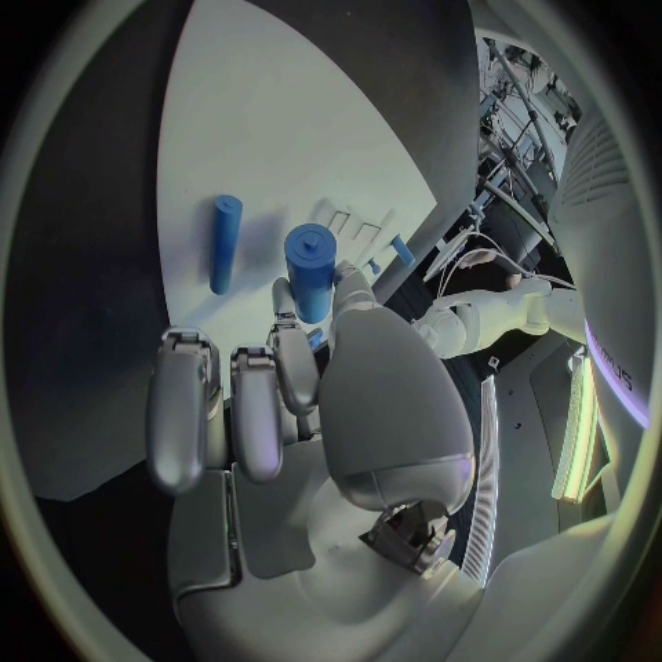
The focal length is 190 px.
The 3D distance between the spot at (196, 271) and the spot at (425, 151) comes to 23.6 cm.
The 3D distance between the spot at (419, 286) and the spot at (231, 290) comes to 255.1 cm.
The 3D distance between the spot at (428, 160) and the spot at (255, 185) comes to 20.7 cm.
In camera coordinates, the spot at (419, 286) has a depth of 226.4 cm.
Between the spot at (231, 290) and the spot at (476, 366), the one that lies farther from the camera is the spot at (476, 366).
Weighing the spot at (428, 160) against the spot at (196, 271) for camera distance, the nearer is the spot at (196, 271).
